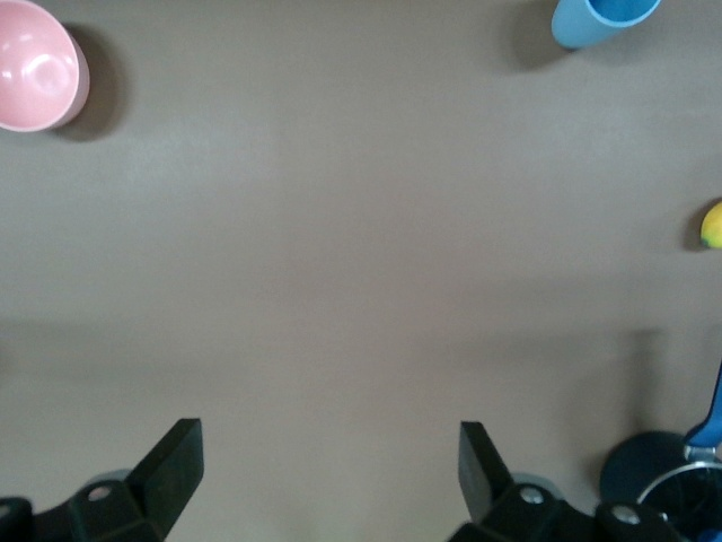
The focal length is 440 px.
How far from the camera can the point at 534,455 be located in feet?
1.978

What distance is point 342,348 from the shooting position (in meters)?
0.578

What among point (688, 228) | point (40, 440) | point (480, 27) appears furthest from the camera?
point (40, 440)

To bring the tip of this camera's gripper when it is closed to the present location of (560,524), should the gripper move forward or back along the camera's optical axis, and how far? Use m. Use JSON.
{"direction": "back", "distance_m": 0.066}

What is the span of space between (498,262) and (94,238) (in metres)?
0.518

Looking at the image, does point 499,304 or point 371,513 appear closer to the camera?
point 499,304

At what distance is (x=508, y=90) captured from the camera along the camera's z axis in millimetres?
519

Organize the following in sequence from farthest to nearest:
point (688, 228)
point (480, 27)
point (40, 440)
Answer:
1. point (40, 440)
2. point (688, 228)
3. point (480, 27)

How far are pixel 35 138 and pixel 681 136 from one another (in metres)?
0.793

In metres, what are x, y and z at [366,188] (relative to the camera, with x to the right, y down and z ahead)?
(0.003, -0.105, 0.541)

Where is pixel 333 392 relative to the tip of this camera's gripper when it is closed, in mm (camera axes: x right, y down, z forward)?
(-30, 102, 425)

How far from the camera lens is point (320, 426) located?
1.963ft

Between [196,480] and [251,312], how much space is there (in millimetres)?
434

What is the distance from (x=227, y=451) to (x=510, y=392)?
399mm

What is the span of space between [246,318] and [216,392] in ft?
0.374

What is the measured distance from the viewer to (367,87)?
20.48 inches

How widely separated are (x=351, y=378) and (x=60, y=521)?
496mm

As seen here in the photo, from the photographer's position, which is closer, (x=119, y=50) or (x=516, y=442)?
(x=119, y=50)

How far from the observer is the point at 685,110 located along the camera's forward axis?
1.706 ft

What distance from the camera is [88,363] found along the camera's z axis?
1.926ft

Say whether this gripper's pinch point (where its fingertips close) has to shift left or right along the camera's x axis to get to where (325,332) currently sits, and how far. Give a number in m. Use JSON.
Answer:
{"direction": "left", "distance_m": 0.040}

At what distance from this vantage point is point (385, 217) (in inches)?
21.53

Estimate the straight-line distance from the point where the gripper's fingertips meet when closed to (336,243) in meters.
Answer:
0.402

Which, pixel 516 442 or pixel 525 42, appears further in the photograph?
pixel 516 442

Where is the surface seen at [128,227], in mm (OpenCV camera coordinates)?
(-301, -58, 554)

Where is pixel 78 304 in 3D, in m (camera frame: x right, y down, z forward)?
(-0.378, 0.042, 0.573)

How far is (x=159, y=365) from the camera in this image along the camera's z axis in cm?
58.6
